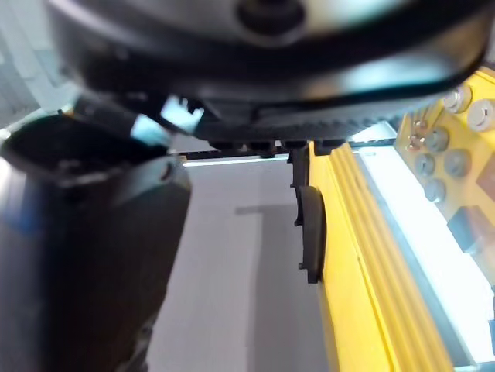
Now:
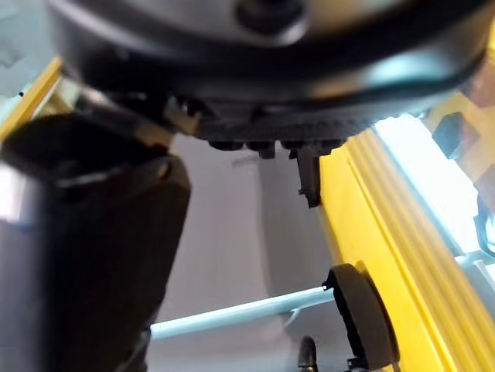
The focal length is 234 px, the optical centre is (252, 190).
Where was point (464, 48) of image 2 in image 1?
on the gripper
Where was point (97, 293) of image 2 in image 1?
on the gripper
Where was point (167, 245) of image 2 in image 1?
on the gripper
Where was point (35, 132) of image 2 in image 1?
on the gripper
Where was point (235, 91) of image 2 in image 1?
on the gripper
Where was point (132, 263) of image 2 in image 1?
on the gripper
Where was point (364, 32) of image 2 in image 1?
on the gripper
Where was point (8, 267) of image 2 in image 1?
moved
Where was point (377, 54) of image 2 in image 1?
on the gripper
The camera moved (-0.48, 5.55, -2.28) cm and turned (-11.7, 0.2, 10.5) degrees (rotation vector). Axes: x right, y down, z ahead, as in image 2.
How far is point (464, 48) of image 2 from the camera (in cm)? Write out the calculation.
Same point in image 1: it moves with the camera, so can't triangulate
Depth by eye ~ 4.7 cm
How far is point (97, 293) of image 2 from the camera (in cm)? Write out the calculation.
Same point in image 1: it moves with the camera, so can't triangulate
Depth by eye ~ 6.2 cm
